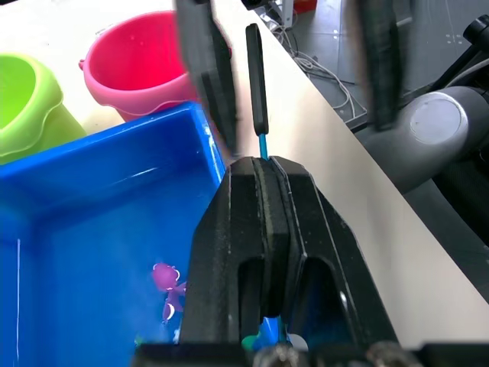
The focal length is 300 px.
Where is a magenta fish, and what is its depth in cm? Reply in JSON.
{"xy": [165, 274], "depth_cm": 22.5}
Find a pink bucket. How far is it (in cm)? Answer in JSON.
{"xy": [121, 64], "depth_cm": 26.7}
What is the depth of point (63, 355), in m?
0.215
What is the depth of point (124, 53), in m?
0.267
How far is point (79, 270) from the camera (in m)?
0.245
